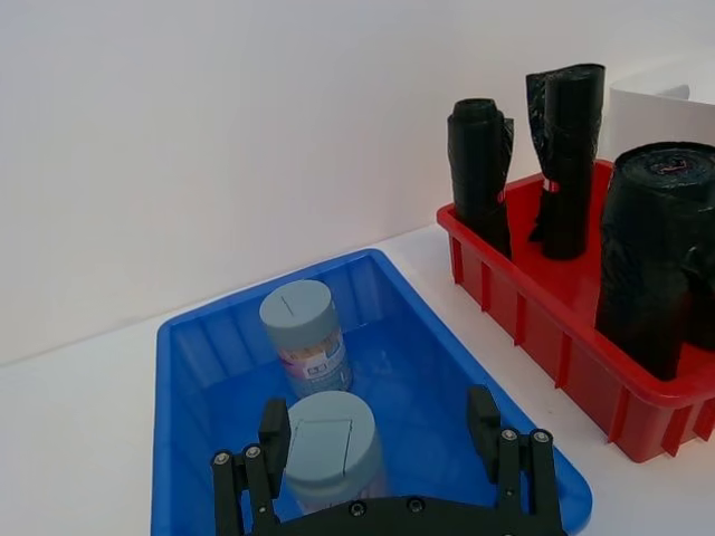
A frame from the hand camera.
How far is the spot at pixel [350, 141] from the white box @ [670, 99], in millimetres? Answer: The spot at pixel [350, 141] and the white box @ [670, 99] sit about 290 millimetres from each other.
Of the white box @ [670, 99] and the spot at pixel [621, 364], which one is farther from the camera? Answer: Given the spot at pixel [621, 364] and the white box @ [670, 99], the farther one from the lens is the white box @ [670, 99].
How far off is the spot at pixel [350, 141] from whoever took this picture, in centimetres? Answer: The z-distance from the camera to the spot at pixel [350, 141] is 43 centimetres.
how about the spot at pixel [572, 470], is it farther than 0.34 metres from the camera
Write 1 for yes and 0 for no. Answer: 0
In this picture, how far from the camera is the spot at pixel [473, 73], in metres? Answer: The distance between the lens and the spot at pixel [473, 73] is 0.44 metres.
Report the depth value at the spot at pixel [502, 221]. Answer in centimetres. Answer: The distance from the camera to the spot at pixel [502, 221] is 36 centimetres.
